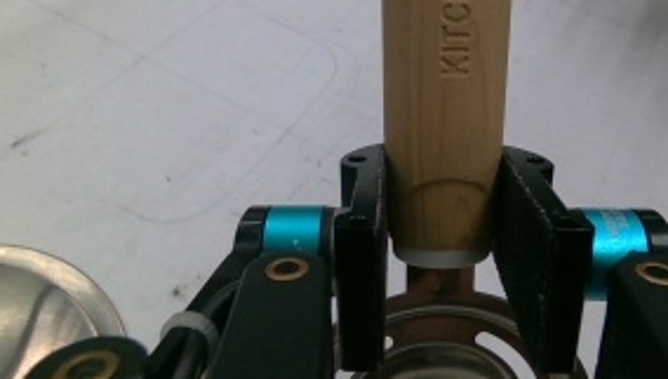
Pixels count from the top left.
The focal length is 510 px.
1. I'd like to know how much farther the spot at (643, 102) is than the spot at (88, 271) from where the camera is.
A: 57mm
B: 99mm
A: 57mm
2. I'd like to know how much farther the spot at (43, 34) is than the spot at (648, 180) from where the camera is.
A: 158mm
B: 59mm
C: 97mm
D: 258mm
B: 59mm
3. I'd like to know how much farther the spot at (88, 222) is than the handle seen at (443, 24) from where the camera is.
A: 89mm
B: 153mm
B: 153mm
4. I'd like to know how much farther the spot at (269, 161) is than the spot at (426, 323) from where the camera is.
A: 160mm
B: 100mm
A: 160mm
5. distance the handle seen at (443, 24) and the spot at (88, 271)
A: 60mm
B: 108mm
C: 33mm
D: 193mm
D: 193mm
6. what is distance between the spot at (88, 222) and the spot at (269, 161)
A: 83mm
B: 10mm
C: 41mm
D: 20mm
A: 83mm
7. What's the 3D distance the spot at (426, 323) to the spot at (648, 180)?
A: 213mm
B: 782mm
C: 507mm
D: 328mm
A: 213mm
